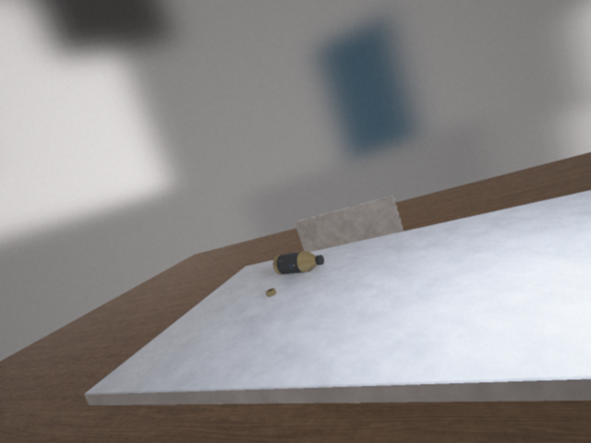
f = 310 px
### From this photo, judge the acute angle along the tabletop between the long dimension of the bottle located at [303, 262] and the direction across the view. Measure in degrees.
35

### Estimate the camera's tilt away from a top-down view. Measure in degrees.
82

